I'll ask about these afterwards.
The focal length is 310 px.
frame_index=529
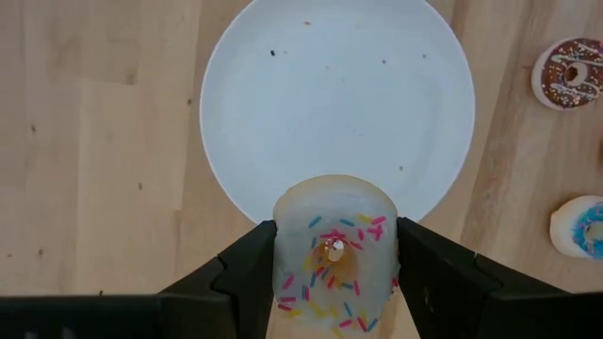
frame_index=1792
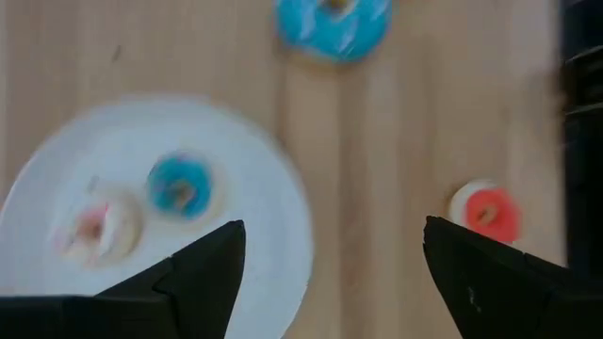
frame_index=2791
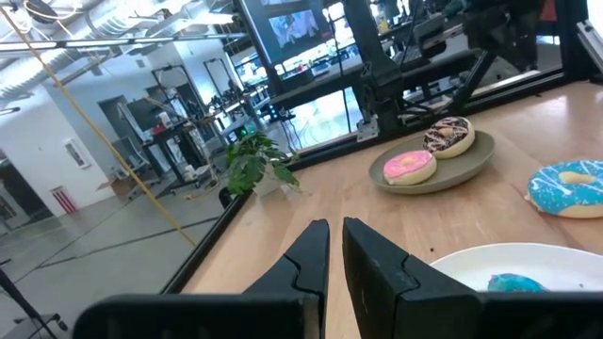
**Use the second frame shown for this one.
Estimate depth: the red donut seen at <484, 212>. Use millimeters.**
About 218 mm.

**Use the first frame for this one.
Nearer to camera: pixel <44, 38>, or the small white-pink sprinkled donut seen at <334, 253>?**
The small white-pink sprinkled donut seen at <334, 253>.

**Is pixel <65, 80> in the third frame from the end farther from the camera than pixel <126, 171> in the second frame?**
Yes.

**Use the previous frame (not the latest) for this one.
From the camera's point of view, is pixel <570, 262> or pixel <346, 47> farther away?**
Pixel <570, 262>.

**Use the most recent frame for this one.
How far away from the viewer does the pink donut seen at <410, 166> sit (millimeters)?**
About 468 mm.

